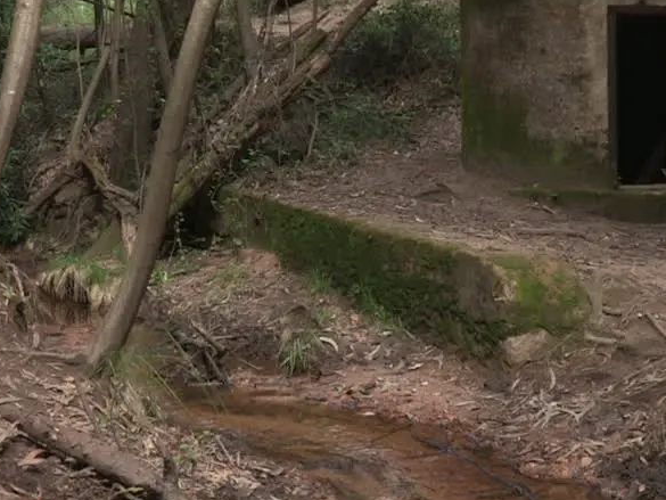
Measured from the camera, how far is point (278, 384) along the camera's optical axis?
9.54 metres

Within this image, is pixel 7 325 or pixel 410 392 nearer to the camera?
pixel 7 325

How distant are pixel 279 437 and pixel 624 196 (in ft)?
17.1

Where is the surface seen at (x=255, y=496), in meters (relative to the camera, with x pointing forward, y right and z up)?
(5.85, -0.39, -1.26)

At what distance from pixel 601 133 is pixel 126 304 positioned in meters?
6.63

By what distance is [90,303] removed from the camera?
381 inches

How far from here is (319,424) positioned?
8.29 meters

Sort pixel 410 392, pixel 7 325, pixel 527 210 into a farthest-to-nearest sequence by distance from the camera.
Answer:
1. pixel 527 210
2. pixel 410 392
3. pixel 7 325

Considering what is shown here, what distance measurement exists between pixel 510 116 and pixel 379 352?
11.3 ft

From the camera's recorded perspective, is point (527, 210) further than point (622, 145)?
No

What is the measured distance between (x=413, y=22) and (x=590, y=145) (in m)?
5.75

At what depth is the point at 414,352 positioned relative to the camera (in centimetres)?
974

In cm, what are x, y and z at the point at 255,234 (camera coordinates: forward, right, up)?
(1283, -88, 19)

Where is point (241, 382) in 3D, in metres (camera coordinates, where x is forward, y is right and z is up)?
(9.56, -0.76, -1.11)

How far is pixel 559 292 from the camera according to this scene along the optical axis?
343 inches

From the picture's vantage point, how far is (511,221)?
11.0 metres

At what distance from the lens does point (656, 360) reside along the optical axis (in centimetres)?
803

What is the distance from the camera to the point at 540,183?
460 inches

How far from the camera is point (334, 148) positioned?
1396cm

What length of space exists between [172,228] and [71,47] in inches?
214

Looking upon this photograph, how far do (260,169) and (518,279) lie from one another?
559cm

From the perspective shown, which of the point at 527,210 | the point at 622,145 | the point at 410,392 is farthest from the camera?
the point at 622,145

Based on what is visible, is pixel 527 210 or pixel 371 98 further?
pixel 371 98
